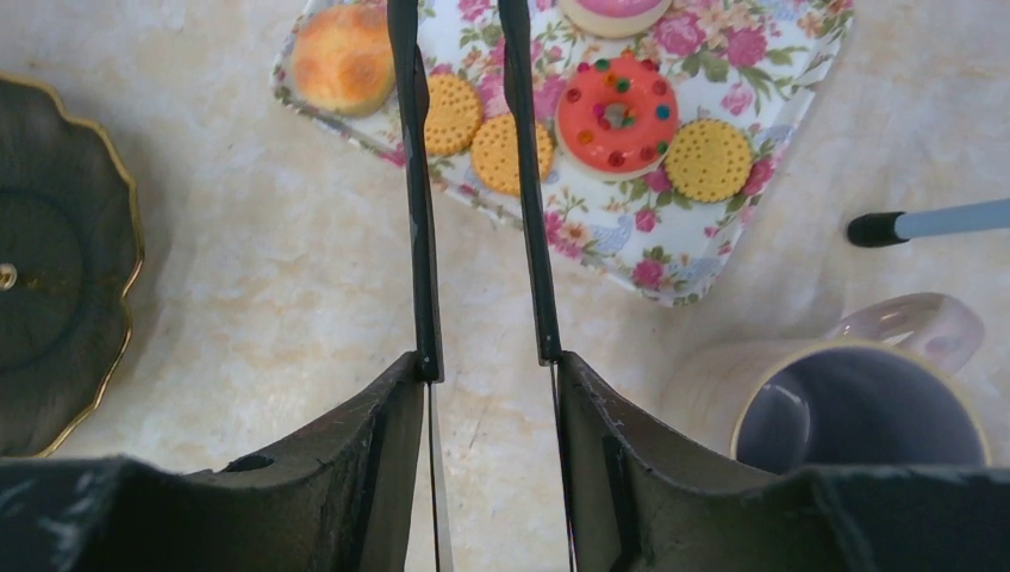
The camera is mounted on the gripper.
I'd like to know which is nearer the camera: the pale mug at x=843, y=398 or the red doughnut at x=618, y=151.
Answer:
The pale mug
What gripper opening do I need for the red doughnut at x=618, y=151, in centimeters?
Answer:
6.4 cm
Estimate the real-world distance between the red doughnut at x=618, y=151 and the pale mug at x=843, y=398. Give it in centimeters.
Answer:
16.2 cm
